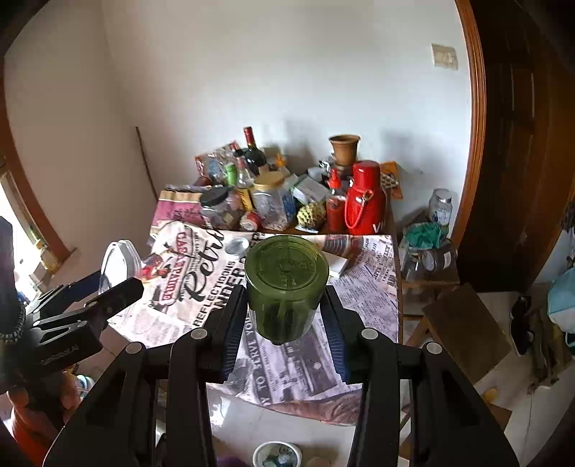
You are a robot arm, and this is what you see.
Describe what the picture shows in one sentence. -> A cluttered table covered with a patterned cloth stands against a pale wall, with jars, bottles and red containers at its back and black gripper parts in the foreground.
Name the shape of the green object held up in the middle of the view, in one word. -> Round
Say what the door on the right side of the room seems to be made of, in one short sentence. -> It seems to be made of dark wood.
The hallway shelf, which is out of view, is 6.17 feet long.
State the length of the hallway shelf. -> 6.17 feet
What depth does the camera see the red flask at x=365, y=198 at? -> 44.9 centimeters.
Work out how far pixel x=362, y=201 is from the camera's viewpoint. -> 46.0 centimeters.
